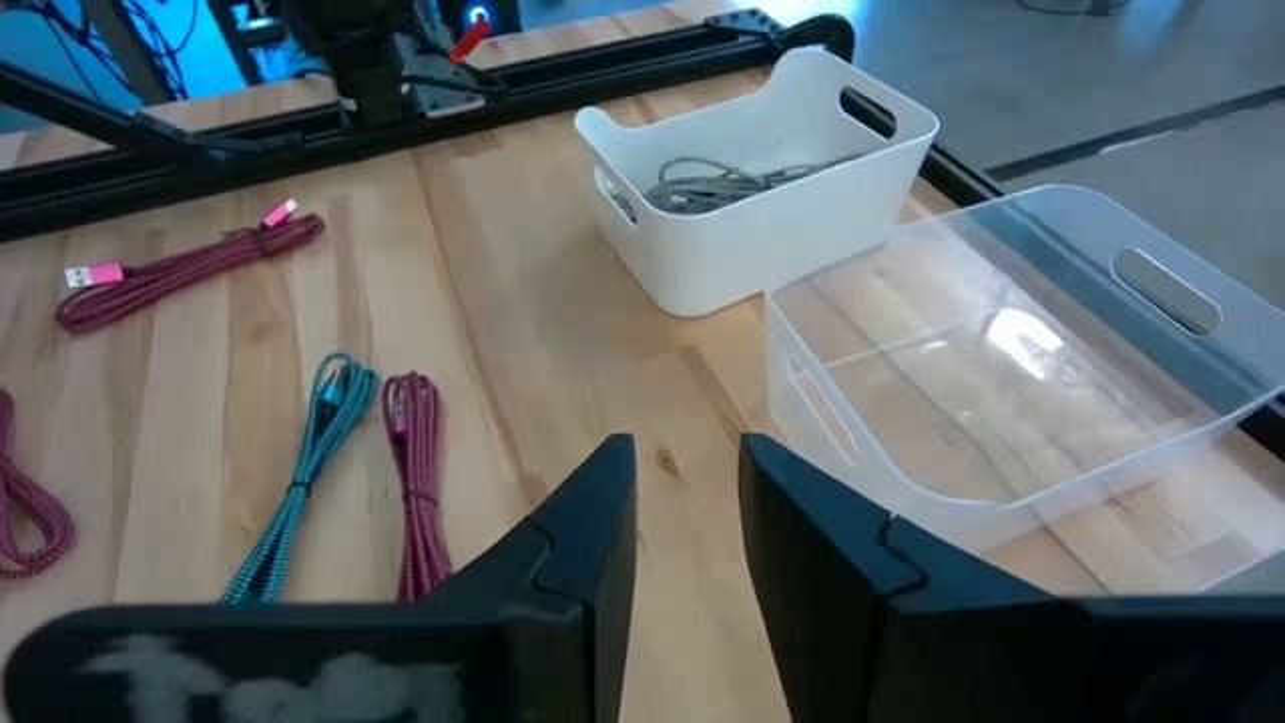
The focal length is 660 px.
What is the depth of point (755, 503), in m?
0.096
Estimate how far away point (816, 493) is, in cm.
8.4
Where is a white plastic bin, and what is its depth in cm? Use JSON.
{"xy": [711, 258], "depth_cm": 35.8}
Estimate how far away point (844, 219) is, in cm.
39.0
